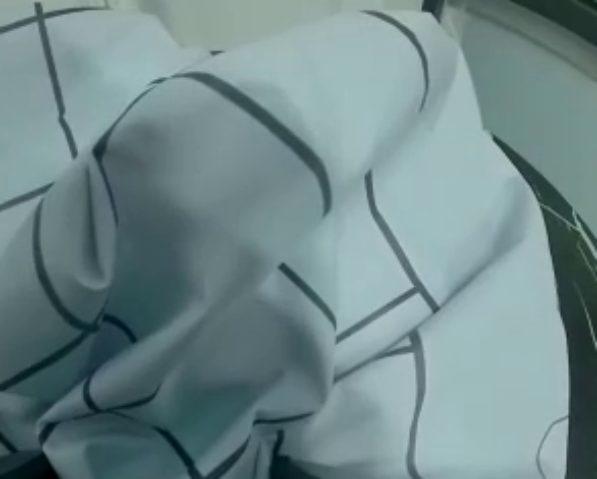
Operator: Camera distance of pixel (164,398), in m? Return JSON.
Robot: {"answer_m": 0.069}
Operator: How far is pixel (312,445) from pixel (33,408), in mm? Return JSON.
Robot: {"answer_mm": 84}
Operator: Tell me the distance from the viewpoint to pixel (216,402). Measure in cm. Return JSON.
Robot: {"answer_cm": 7.4}
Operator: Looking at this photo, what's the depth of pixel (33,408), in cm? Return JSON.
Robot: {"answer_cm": 5.4}
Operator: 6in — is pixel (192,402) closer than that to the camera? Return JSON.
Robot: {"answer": true}
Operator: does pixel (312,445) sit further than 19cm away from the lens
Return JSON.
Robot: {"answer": false}
